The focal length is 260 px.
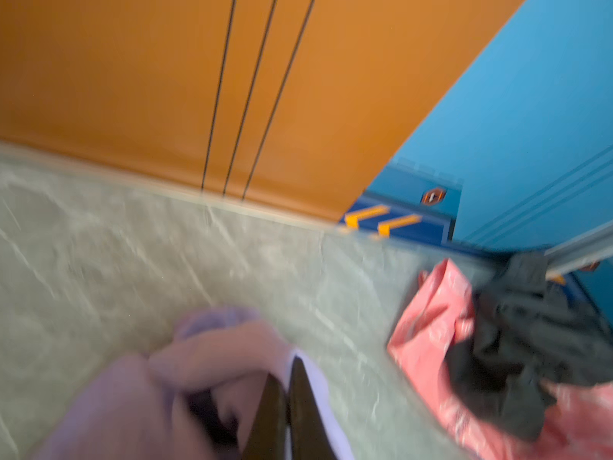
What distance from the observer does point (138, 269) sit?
316mm

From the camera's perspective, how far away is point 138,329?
28.5 centimetres

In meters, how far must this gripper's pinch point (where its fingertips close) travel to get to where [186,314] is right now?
0.27

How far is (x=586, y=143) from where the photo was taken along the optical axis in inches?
17.14

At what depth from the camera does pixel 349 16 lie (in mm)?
266

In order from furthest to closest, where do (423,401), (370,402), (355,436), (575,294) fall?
(575,294) > (423,401) > (370,402) > (355,436)

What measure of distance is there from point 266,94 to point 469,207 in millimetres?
450

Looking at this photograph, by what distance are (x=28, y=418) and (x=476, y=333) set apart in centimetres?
56.6

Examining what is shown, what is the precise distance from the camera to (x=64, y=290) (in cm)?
27.1

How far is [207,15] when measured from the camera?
25.2cm

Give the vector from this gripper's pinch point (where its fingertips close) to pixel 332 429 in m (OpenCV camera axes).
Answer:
(0.038, 0.180, 0.229)

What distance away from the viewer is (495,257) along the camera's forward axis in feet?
2.31

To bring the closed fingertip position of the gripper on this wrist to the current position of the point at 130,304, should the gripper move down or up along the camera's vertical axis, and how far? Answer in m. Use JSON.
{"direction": "down", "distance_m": 0.034}

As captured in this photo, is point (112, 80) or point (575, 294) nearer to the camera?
point (112, 80)

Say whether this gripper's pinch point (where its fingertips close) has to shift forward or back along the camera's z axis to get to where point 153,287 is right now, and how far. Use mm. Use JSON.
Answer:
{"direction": "forward", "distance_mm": 219}

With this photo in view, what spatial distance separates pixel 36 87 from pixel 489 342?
2.303 feet

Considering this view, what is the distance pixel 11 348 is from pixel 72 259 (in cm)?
9.5

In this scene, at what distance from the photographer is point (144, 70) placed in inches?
11.22

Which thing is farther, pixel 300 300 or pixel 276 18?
pixel 300 300

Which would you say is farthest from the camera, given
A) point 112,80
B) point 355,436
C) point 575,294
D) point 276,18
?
point 575,294

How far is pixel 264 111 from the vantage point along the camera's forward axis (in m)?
0.34

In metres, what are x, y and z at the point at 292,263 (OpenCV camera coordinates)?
(-0.025, 0.050, 0.423)

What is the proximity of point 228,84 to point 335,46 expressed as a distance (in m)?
0.13

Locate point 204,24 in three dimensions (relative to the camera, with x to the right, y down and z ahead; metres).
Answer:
(-0.107, -0.200, 0.257)

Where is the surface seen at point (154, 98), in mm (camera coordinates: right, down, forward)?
(-194, -157, 311)

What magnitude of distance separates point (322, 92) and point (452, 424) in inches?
18.01
